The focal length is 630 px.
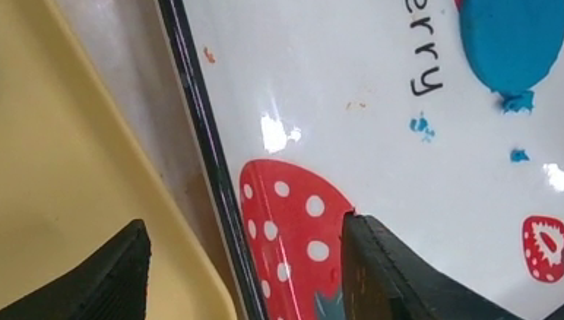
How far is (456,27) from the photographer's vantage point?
248 millimetres

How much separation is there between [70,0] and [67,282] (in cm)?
9.5

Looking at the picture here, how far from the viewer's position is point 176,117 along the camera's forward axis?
0.624 feet

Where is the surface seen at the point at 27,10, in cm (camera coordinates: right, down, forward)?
(-6.6, -3.9, 16.0)

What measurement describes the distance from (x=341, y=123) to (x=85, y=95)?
9.2 cm

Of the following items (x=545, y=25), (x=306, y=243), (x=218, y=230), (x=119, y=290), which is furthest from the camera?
(x=545, y=25)

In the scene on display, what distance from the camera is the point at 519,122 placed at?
0.907 ft

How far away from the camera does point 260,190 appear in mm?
209

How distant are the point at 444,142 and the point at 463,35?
42 millimetres

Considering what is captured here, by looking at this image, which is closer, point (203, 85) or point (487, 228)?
point (203, 85)

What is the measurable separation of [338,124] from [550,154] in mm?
123

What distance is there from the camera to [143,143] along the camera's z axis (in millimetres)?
186

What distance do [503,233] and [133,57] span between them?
0.602 feet

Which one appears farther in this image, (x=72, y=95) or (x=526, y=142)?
(x=526, y=142)

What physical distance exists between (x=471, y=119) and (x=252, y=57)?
10.6cm

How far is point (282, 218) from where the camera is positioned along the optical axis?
0.710 ft

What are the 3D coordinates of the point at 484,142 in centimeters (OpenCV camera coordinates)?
(8.4, -0.7, 26.6)

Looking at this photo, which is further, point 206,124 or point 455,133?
point 455,133

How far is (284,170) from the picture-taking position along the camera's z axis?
213 millimetres

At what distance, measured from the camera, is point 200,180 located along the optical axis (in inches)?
7.75

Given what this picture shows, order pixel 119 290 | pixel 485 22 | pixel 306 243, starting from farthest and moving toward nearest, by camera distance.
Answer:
pixel 485 22 → pixel 306 243 → pixel 119 290

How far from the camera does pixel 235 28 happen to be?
0.195 m

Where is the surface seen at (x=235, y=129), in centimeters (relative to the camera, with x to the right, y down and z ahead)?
(-1.5, -1.0, 20.0)
